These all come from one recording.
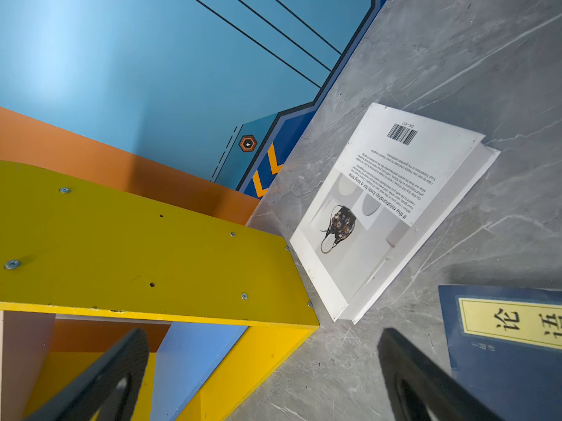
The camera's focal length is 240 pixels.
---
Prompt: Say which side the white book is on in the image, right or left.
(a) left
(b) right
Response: (b)

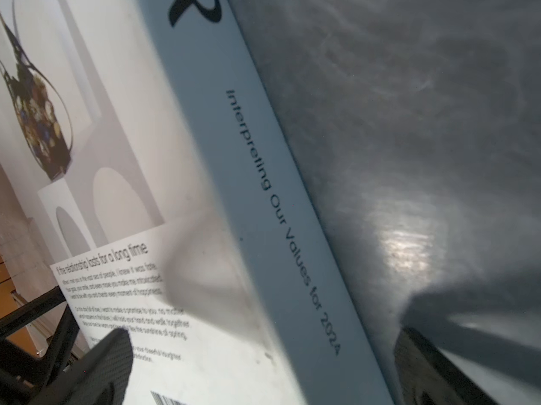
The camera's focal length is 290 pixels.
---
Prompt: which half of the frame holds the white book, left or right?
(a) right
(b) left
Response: (b)

